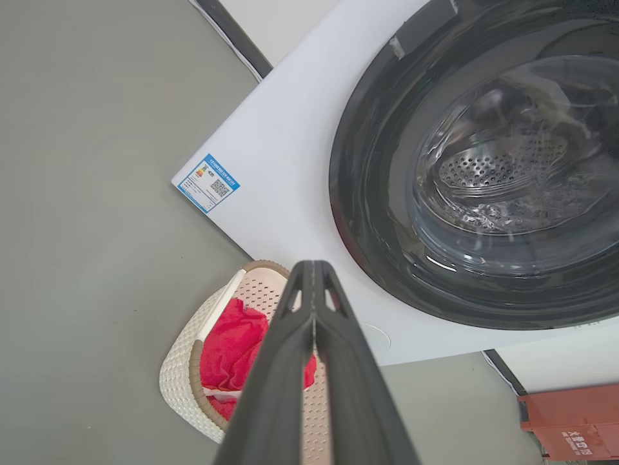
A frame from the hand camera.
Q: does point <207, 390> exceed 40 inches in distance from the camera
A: No.
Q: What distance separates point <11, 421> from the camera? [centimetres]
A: It's roughly 32.7 centimetres from the lens.
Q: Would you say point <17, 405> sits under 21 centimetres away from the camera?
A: No.
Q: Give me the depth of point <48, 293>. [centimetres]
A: Looks like 39.6 centimetres.
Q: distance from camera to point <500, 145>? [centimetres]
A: I'd estimate 41.9 centimetres.
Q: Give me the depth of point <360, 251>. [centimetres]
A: Maybe 53.3 centimetres.
